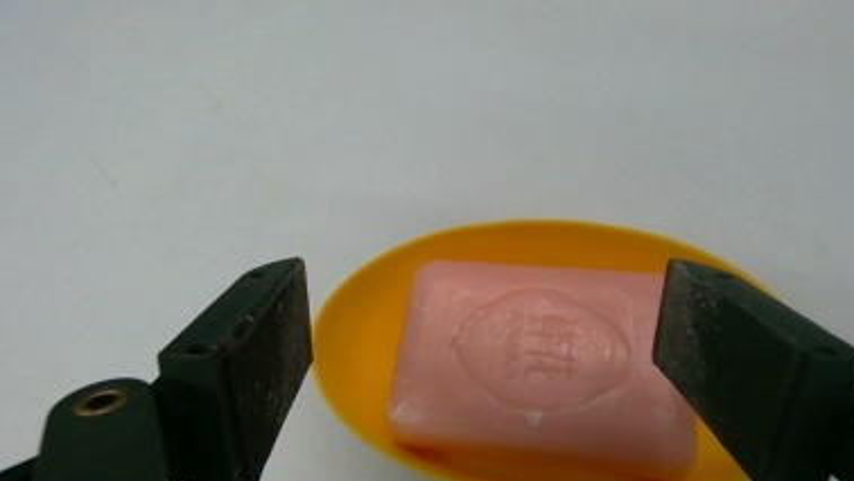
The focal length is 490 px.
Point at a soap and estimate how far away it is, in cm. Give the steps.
Pixel: (527, 378)
Opposite edges: (538, 457), (563, 266)
Span in the image = √((563 - 538)² + (457 - 266)²) = 193 px
Physical span ≈ 5.1 cm
Depth = focal length × physical span / span in the image = 490 × 5.1 / 193 = 12.9 cm
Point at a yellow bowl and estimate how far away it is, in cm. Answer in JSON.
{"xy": [358, 328], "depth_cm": 14.9}
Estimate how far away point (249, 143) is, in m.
0.27
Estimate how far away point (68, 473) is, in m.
0.05
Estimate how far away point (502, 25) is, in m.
0.27
